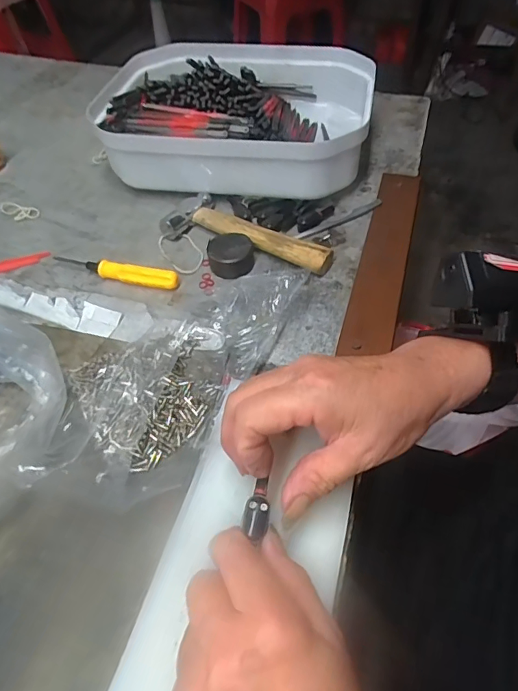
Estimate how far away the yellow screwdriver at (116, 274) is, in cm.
40.1
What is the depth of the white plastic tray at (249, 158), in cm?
50.4
